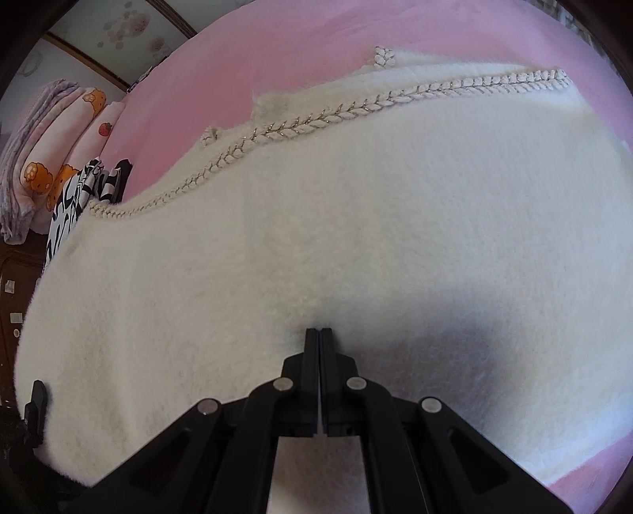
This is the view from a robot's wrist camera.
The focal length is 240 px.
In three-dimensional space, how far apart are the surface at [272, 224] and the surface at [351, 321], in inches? 2.9
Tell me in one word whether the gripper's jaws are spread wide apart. No
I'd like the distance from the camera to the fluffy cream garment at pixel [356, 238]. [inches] 5.0
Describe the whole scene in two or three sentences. A black two-jawed gripper points at a fluffy cream garment with braided trim, spread out on a pink surface. To the left are a black-and-white patterned cloth and a stack of folded fabrics, some with orange cartoon prints. Pale panels with a floral pattern are visible in the background at the upper left.
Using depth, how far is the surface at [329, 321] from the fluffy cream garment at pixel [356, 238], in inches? 1.8
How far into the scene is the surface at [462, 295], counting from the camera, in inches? 4.2
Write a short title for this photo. Gripper above a fluffy garment
